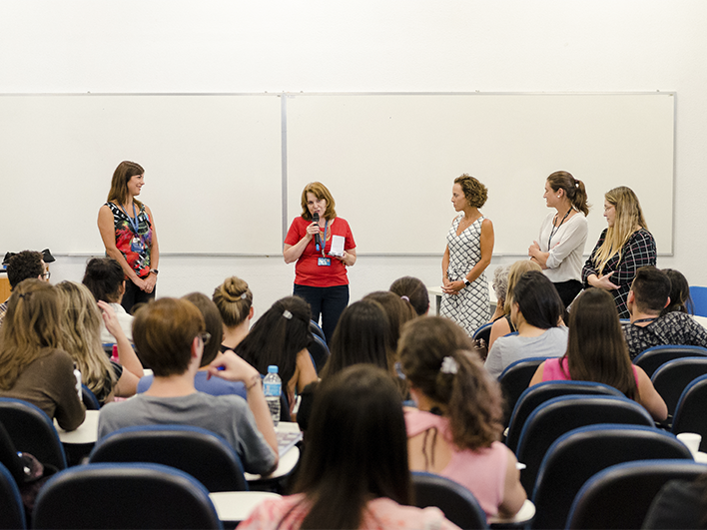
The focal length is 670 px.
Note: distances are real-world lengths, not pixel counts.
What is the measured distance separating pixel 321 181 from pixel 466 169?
4.47 ft

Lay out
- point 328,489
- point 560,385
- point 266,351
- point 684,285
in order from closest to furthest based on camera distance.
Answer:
point 328,489 → point 560,385 → point 266,351 → point 684,285

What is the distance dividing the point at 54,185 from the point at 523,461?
5.49 meters

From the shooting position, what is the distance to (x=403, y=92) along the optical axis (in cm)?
617

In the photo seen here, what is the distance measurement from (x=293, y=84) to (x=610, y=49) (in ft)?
9.68

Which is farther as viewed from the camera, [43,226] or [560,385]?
[43,226]

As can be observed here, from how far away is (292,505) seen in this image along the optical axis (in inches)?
43.1

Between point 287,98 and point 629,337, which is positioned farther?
point 287,98

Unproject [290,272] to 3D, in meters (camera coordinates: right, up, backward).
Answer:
(-0.60, -0.08, -6.34)

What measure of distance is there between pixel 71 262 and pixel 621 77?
17.7ft

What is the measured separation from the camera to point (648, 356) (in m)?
2.85

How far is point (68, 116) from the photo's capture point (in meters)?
6.19

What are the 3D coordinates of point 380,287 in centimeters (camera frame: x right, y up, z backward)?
(26, -22, -639)

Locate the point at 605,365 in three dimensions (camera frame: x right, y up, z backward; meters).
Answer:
(0.91, -0.36, -2.41)

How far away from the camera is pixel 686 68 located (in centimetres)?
618

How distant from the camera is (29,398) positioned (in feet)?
7.42

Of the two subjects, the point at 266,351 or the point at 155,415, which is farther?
the point at 266,351

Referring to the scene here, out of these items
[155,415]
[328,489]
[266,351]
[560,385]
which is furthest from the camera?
[266,351]

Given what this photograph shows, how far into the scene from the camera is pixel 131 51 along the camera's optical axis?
20.2 feet

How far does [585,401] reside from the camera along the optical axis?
6.33ft

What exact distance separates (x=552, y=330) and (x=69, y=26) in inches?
210

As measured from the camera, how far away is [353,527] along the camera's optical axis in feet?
3.41

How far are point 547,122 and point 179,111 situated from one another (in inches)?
134
